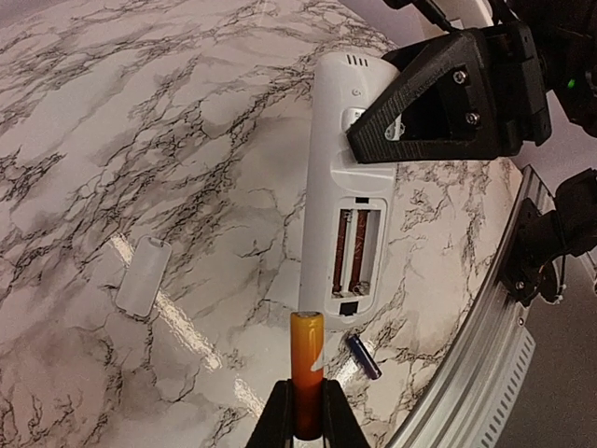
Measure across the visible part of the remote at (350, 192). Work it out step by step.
Physical size: about 4.2 cm
Endpoints: (306, 189), (393, 195)
Size in the image = sqrt((393 - 306)^2 + (195 - 189)^2) = 87 px
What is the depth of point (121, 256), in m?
0.215
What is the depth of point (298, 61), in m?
0.379
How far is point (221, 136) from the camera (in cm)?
28.9
